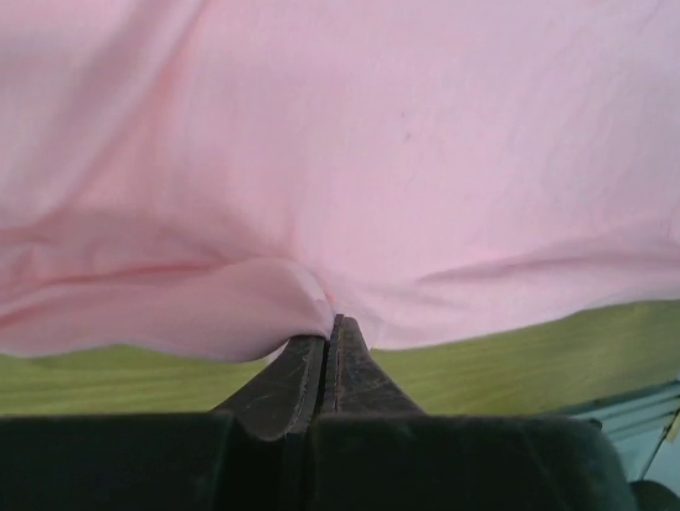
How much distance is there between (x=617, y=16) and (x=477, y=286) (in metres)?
0.207

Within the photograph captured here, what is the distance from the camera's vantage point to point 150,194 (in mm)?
228

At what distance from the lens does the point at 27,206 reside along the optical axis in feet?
0.679

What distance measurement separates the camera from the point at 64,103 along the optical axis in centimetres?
19.9

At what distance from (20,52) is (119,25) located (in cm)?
3.8

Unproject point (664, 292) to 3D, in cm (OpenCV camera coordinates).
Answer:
(31.0, 3.5, 45.0)

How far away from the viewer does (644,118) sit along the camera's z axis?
386mm

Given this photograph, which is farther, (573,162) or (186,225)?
(573,162)

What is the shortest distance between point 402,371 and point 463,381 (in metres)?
0.073

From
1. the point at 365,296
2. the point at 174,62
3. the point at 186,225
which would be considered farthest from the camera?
the point at 365,296

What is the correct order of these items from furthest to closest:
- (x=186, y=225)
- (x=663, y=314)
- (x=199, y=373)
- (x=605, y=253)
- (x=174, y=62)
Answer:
(x=663, y=314) > (x=605, y=253) > (x=199, y=373) > (x=186, y=225) > (x=174, y=62)

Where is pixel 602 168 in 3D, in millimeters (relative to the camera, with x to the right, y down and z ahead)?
(212, -70, 384)

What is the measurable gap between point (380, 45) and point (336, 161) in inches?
2.51

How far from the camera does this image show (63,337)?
0.751ft

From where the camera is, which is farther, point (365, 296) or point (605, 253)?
point (605, 253)

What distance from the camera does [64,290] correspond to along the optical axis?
225 mm

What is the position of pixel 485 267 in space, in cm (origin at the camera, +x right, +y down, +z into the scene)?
(10.8, 0.9, 35.7)

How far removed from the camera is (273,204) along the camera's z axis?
260 millimetres

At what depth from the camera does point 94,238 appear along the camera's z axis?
0.740 feet

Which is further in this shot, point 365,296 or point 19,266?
point 365,296

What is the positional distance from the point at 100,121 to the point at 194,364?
13.6cm

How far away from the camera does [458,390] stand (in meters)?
0.404

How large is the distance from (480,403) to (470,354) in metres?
0.066
